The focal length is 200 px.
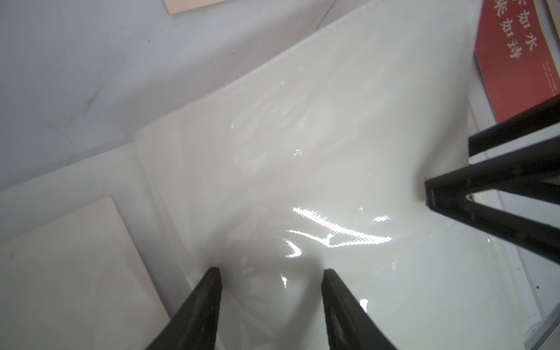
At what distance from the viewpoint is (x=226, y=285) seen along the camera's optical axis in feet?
0.317

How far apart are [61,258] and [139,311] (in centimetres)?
3.9

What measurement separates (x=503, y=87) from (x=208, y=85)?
24.2cm

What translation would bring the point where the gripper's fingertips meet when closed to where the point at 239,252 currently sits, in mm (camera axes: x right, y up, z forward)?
(-19, 13, 3)

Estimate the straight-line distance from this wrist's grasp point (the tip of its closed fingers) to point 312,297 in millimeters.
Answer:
25

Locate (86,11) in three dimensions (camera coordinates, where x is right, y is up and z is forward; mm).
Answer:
(-94, 73, 96)

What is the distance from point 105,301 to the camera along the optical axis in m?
0.086

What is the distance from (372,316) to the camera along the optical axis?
0.383ft

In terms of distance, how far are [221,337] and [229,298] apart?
0.017 metres

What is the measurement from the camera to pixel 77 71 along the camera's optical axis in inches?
3.71

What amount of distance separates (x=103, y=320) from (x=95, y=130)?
8.1cm

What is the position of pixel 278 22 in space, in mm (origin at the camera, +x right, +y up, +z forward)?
(0, 83, 118)

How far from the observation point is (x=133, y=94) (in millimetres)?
100

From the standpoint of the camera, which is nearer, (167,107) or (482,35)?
(167,107)

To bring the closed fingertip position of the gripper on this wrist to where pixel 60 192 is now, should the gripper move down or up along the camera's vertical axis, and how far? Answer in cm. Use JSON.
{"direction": "up", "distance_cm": 4.2}

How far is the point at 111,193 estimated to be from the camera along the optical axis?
8.8 centimetres

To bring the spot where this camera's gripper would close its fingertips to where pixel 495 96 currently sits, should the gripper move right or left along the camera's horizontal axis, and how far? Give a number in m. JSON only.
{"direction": "right", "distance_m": 0.183}

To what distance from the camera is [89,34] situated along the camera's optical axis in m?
0.096

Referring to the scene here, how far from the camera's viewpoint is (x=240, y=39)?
113mm

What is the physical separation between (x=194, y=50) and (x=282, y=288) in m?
0.128

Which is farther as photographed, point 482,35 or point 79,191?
point 482,35

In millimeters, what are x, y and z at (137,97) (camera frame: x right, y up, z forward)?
(-71, 35, 100)

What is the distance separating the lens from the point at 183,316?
66 mm

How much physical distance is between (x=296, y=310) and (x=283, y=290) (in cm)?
1.3

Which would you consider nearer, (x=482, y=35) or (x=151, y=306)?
(x=151, y=306)
